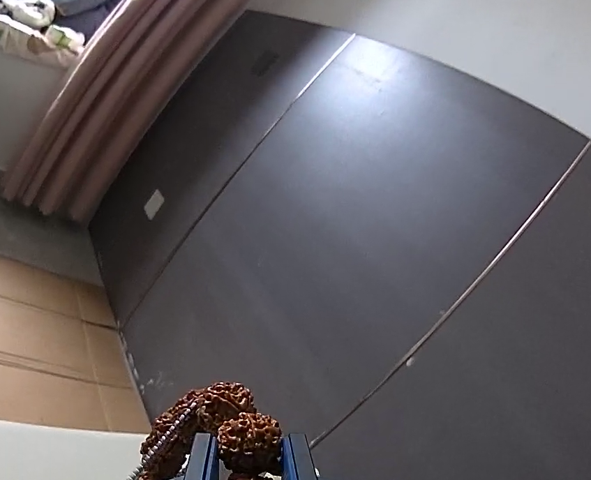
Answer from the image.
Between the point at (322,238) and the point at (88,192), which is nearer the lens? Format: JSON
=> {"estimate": "point at (322,238)"}
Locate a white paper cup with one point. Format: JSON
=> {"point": null}
